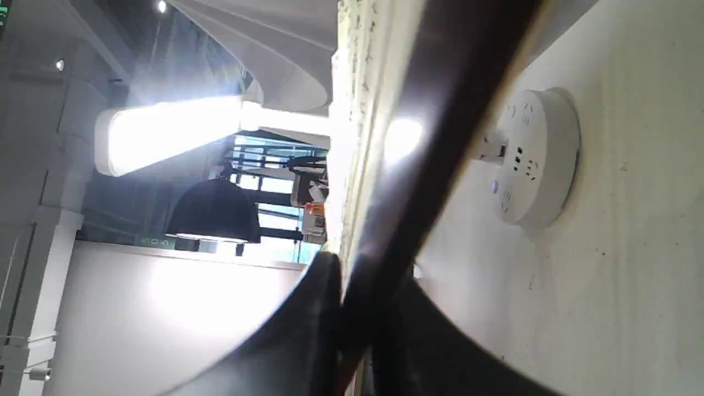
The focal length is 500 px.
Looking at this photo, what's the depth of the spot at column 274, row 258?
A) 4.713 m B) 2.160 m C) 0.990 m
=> A
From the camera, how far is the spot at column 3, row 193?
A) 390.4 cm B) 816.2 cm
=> A
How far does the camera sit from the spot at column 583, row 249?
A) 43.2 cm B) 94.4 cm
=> A
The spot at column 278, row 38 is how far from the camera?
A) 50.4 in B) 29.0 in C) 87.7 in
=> C
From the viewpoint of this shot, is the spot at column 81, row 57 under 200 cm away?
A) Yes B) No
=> B
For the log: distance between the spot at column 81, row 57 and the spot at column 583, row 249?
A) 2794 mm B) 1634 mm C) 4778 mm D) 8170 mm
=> C
